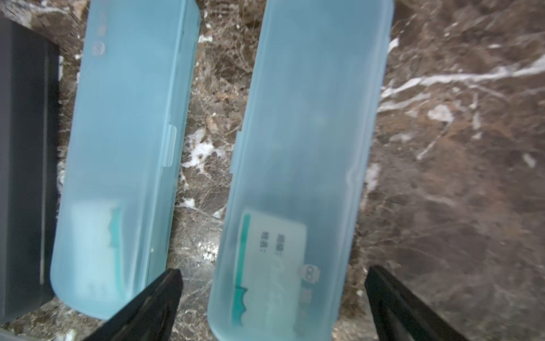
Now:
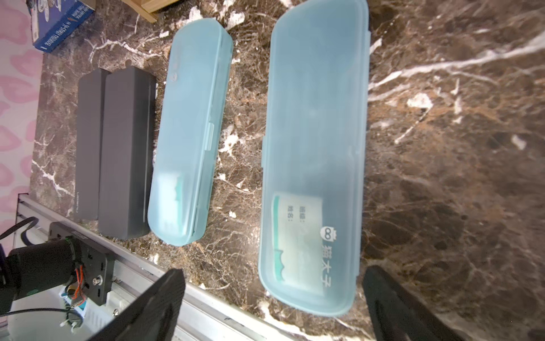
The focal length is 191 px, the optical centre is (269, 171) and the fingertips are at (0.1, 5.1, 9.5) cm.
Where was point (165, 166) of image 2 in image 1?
[87, 191]
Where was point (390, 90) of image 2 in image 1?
[409, 99]
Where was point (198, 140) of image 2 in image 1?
[151, 150]
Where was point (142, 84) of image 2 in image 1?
[27, 55]
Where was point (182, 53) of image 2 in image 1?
[112, 14]
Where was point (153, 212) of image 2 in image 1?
[63, 267]
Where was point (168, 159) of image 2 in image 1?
[91, 180]
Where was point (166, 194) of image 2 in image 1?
[90, 237]
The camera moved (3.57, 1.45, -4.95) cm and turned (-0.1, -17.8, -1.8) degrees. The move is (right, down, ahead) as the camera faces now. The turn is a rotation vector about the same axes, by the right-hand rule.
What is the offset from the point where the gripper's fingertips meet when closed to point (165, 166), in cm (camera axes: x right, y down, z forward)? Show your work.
Same point in image 1: (87, 191)
Lens distortion: small, but non-square pixels can throw off triangulation
Depth ≈ 20.6 cm
Right of the camera = (x − centre x) × depth / focal length = (165 − 269) × 20.6 / 191 = -11.2 cm
Down from the camera = (y − centre y) × depth / focal length = (166 − 171) × 20.6 / 191 = -0.5 cm
Offset = (right, down, depth) − fingertips = (-11.2, -0.5, 20.6) − (0.1, 5.1, 9.5) = (-11.3, -5.6, 11.1) cm
Between the fingers? no
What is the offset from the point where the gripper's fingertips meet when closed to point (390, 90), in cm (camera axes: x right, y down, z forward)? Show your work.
Same point in image 1: (409, 99)
Lens distortion: small
Corrected for the turn = (409, 99) rotated by (0.1, 17.8, 1.8) degrees = (536, 79)
Shift in x = 536 − 390 = 146 px
Pixels from centre = 536 − 269 = 267 px
Depth = (focal length × move right − pixels from centre × move ahead) / shift = (191 × 3.57 − 267 × (-4.95)) / 146 = (681.87 − (-1321.65)) / 146 = 2003.52 / 146 = 13.7 cm
Right of the camera ≈ 8.6 cm
Down from the camera ≈ -5.4 cm
Offset = (right, down, depth) − fingertips = (8.6, -5.4, 13.7) − (0.1, 5.1, 9.5) = (8.5, -10.5, 4.2) cm
Between the fingers? no
